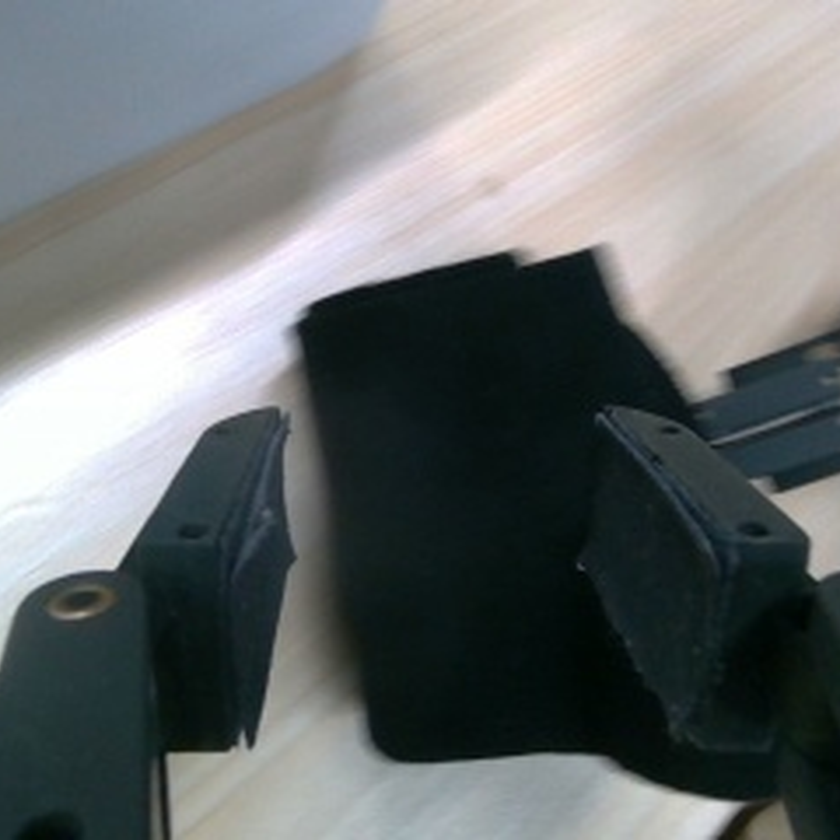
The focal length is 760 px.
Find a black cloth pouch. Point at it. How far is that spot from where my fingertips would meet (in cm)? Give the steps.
Where the fingertips would meet: pixel (432, 470), depth ≈ 11.4 cm
Black cloth pouch: pixel (474, 358), depth ≈ 16.2 cm
Forward = object depth − fingertip depth = 16.2 − 11.4 = 4.8 cm
Right of the fingertips ≈ 1.3 cm
Down from the fingertips ≈ -2.1 cm
Distance = √(forward² + right² + down²) = √(4.8² + 1.3² + (-2.1)²) = 5.4 cm
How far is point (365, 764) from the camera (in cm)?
15.3
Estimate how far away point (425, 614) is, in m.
0.154
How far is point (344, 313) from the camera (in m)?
0.164
